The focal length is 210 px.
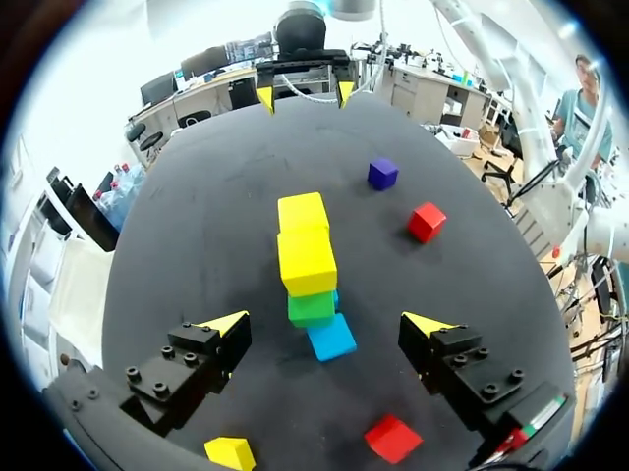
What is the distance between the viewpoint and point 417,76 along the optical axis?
121.3 centimetres

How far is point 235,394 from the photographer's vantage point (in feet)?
0.440

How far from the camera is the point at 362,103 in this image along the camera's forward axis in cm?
50.0

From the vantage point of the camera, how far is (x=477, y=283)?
0.622 ft

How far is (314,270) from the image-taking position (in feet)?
0.357

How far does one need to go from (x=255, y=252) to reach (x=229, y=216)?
0.246ft

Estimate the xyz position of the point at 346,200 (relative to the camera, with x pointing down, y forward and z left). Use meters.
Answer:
(-0.051, 0.264, -0.029)

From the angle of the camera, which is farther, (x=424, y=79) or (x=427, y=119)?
(x=427, y=119)

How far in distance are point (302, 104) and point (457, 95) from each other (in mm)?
2181

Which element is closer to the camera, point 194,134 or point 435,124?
point 194,134

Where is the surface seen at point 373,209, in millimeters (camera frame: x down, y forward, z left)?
(-39, 254, -63)

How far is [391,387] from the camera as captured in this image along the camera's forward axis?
139 millimetres

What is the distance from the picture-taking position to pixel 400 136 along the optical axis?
0.375 meters

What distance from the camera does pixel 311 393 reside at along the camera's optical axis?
139 millimetres

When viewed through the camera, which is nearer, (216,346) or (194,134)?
(216,346)

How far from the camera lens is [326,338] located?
141mm

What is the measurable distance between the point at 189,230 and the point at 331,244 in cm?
19.8

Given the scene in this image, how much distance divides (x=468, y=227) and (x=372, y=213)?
141mm

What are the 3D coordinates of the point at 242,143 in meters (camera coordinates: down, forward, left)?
(-0.201, 0.373, 0.170)

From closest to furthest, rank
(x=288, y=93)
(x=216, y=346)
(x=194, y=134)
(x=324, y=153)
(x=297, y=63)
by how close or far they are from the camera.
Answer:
(x=216, y=346)
(x=297, y=63)
(x=324, y=153)
(x=194, y=134)
(x=288, y=93)

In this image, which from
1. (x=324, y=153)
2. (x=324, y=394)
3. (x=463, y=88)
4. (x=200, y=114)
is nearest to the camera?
(x=324, y=394)

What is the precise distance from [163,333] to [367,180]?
0.334 meters

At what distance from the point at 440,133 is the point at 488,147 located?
1253 mm
